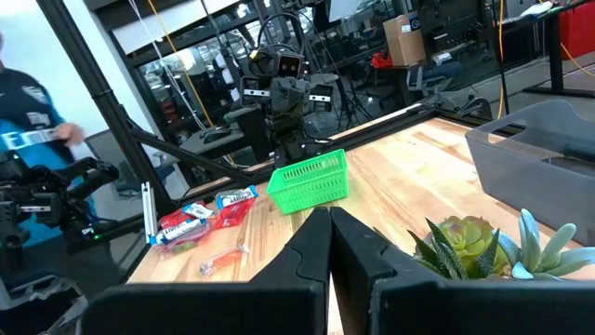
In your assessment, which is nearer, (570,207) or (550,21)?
(570,207)

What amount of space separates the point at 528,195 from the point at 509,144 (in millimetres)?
119

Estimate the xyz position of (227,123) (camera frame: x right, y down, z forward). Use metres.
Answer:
(-0.353, -0.204, 1.400)

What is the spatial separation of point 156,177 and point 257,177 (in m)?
0.249

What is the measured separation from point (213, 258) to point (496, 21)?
2596 millimetres

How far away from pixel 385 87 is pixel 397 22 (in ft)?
4.462

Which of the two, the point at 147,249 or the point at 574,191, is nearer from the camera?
the point at 574,191

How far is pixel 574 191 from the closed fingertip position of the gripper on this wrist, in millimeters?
276

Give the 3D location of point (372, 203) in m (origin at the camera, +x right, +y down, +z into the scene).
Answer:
(0.112, 0.058, 0.488)

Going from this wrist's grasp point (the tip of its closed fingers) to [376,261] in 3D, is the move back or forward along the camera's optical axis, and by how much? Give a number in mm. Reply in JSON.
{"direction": "back", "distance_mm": 43}

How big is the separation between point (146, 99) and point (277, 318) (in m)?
4.167

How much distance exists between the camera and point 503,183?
35.7cm

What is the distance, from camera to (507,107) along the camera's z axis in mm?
2402

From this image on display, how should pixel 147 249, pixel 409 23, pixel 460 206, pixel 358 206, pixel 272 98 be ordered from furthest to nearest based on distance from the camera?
pixel 409 23 → pixel 147 249 → pixel 272 98 → pixel 358 206 → pixel 460 206

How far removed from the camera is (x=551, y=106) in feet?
1.302

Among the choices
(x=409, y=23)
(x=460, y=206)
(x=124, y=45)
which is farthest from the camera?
(x=124, y=45)

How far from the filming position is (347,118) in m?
3.771

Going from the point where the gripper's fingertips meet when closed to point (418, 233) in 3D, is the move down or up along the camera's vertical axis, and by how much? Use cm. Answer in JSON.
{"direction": "down", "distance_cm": 6.5}

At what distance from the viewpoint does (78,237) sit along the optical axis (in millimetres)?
767

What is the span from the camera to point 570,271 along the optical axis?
17.3cm

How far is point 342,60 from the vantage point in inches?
139.42

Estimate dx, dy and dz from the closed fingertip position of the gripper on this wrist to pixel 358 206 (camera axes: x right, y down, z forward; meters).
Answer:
(0.080, 0.045, 0.385)

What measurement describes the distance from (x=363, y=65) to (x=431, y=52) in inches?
54.37

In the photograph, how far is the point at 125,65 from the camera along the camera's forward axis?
140.37 inches

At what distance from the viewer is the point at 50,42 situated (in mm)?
2834

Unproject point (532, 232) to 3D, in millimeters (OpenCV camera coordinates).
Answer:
(150, 42, 195)

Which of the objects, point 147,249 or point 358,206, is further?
point 147,249
